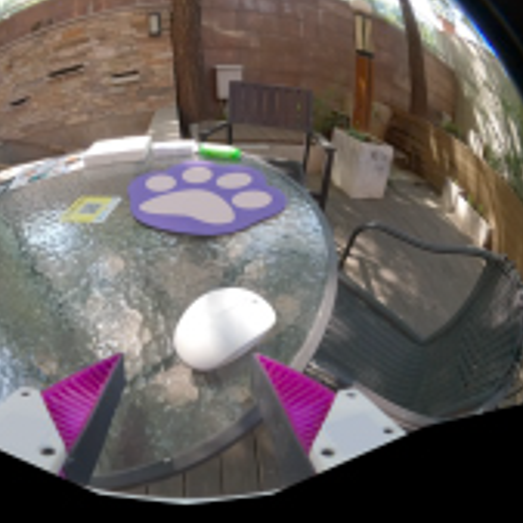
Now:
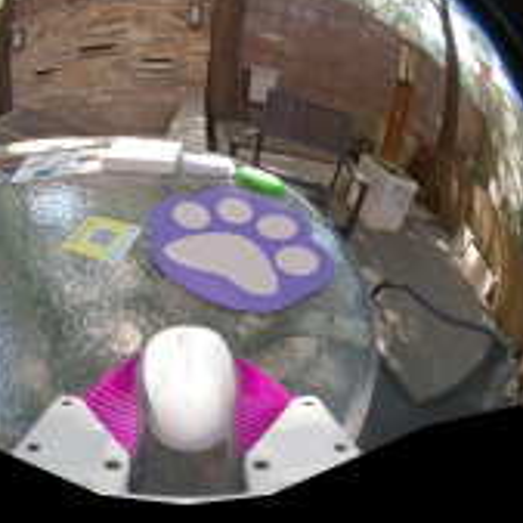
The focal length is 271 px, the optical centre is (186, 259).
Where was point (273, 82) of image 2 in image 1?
[239, 75]
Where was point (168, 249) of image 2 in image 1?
[143, 206]
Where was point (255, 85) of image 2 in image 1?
[222, 82]
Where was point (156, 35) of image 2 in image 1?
[120, 50]
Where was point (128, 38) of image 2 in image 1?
[94, 57]
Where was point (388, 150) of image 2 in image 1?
[359, 121]
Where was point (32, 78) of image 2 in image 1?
[9, 109]
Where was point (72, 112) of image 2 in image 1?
[52, 137]
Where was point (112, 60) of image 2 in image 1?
[83, 80]
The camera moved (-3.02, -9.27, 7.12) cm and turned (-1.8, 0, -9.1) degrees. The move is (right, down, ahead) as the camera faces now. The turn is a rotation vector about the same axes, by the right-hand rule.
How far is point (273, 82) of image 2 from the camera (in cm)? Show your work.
In image 1: (239, 75)
Lens distortion: too large to triangulate
Depth ~ 252.2 cm
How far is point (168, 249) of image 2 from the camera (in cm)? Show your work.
In image 1: (143, 206)
Lens distortion: small
Without the rotation = (143, 206) rotated by (1.8, 0, 9.1) degrees = (152, 191)
Disparity in y = 191 - 249 = -58 px
Pixels from centre = 191 - 259 = -68 px
Depth = (focal length * move down - pixels from centre * move ahead) / disparity = (271 * (-9.27) - (-68) * 7.12) / (-58) = (-2512.17 - (-484.16)) / (-58) = -2028.01 / (-58) = 35.0 cm
